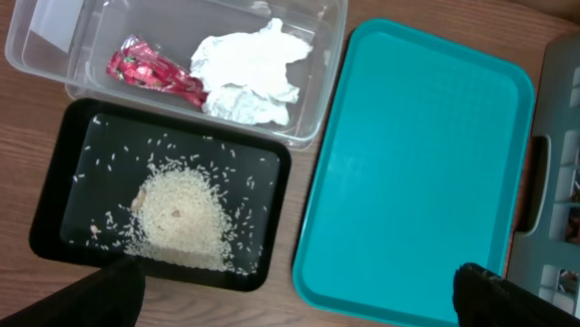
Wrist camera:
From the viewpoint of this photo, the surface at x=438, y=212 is 47 centimeters away.
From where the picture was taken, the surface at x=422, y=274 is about 46 centimeters away.
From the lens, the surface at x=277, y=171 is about 44 centimeters away.
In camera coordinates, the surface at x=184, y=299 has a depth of 42 centimeters.
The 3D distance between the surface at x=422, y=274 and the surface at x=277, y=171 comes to 26 centimeters.
